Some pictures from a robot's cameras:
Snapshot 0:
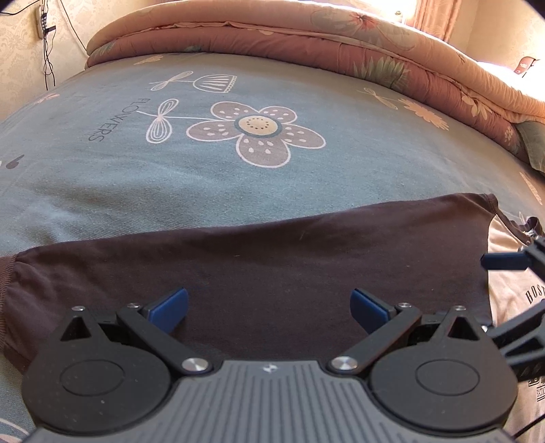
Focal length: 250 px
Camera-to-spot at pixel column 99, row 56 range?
The estimated depth of the spot at pixel column 99, row 56 from the camera is 62.6 cm.
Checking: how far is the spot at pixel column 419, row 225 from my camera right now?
The spot at pixel column 419, row 225 appears at a camera distance of 22.7 cm.
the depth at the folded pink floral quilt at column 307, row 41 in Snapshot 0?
The folded pink floral quilt at column 307, row 41 in Snapshot 0 sits 56.8 cm from the camera.
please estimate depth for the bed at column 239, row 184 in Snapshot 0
From where the picture was taken, the bed at column 239, row 184 in Snapshot 0 is about 23.7 cm away.
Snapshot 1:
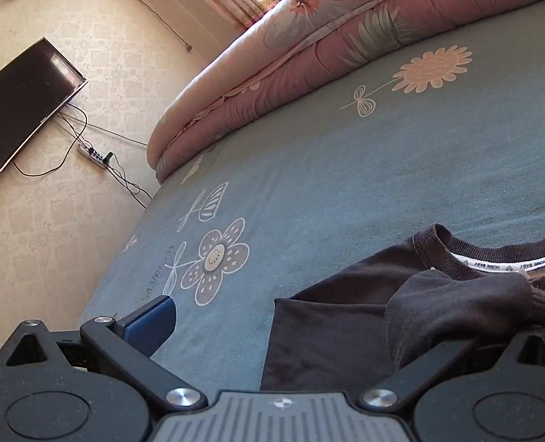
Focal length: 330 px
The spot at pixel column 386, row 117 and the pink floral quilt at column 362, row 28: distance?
The 3D distance between the spot at pixel column 386, row 117 and the pink floral quilt at column 362, row 28 comes to 27.3 cm.
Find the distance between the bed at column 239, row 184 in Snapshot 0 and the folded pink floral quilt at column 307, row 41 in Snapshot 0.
A string stretched from the bed at column 239, row 184 in Snapshot 0 to the folded pink floral quilt at column 307, row 41 in Snapshot 0 would measure 60.7 cm.
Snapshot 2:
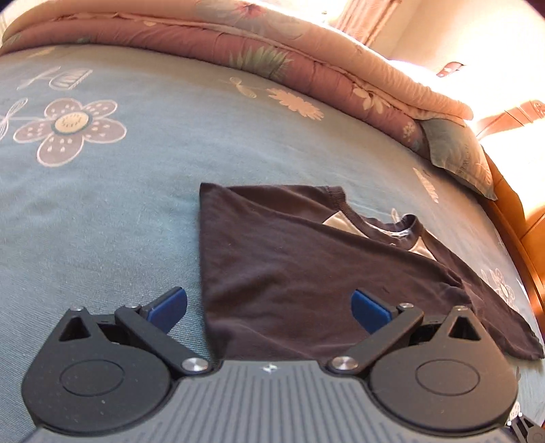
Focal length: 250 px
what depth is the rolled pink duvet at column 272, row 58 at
From the lens, the rolled pink duvet at column 272, row 58 is about 58.3 cm away.
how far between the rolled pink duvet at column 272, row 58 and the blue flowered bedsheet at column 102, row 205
The estimated distance from the blue flowered bedsheet at column 102, row 205 to the rolled pink duvet at column 272, row 58 is 61.5 cm.
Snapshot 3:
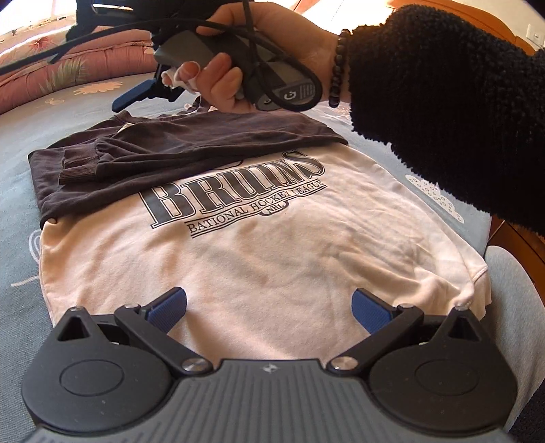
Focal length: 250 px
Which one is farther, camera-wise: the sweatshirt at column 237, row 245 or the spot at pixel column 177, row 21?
Comparing the spot at pixel column 177, row 21 and the sweatshirt at column 237, row 245, the more distant object is the sweatshirt at column 237, row 245.
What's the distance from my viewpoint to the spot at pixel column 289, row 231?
From the viewpoint of this photo, the spot at pixel column 289, row 231 is 23.2 cm away.
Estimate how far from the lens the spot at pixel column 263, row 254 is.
Along the camera's viewing axis, the spot at pixel column 263, row 254 is 21.0 cm out.
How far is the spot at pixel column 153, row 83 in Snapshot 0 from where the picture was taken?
The spot at pixel column 153, row 83 in Snapshot 0 lies at roughly 40.9 cm from the camera.
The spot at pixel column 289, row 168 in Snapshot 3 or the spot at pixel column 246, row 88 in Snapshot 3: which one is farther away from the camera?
Comparing the spot at pixel column 246, row 88 in Snapshot 3 and the spot at pixel column 289, row 168 in Snapshot 3, the more distant object is the spot at pixel column 289, row 168 in Snapshot 3.
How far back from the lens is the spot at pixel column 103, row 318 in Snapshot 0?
The distance between the lens and the spot at pixel column 103, row 318 in Snapshot 0 is 8.0 cm.
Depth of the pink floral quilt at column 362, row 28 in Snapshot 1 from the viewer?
Measured from the camera, the pink floral quilt at column 362, row 28 in Snapshot 1 is 58.4 cm away.
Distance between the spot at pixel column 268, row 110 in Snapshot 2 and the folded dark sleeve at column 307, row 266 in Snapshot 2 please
The segment joining the spot at pixel column 268, row 110 in Snapshot 2 and the folded dark sleeve at column 307, row 266 in Snapshot 2 has a length of 35.2 cm.
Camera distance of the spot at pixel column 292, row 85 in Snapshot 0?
The camera sees the spot at pixel column 292, row 85 in Snapshot 0 at a depth of 45.2 cm.
